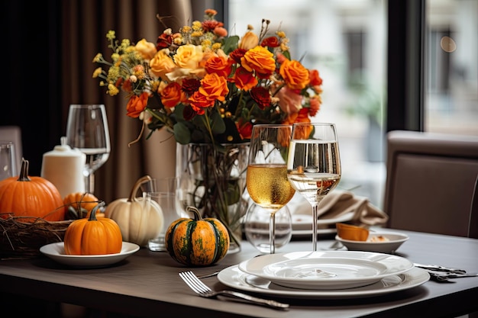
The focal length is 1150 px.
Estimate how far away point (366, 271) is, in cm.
170.5
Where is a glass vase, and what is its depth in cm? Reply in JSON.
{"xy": [214, 183], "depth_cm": 203.3}
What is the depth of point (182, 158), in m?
2.053
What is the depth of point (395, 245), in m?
1.973
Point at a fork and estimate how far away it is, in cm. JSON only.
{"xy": [230, 293], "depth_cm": 161.2}
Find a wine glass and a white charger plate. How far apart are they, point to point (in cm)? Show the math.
Wine glass: at (269, 171), depth ≈ 186.9 cm
White charger plate: at (292, 293), depth ≈ 158.4 cm
Offset across the image ≈ 16.6 cm
Depth offset = 186.9 - 158.4 = 28.5 cm
Straight-line distance = √(offset across the image² + depth offset²) = √(16.6² + 28.5²) = 33.0 cm
